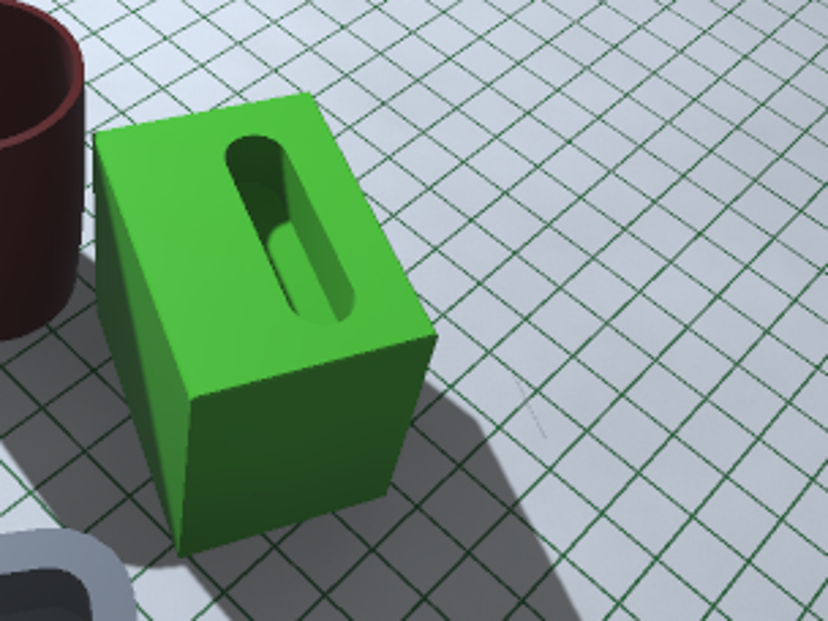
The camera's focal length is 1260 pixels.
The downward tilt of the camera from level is 52 deg.
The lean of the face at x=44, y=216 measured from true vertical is 2 deg.
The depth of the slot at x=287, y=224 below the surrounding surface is 15 millimeters.
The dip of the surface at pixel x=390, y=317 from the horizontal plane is 0 deg.
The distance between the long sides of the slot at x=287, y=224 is 13 millimeters.
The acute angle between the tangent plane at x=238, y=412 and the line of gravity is 0 deg.
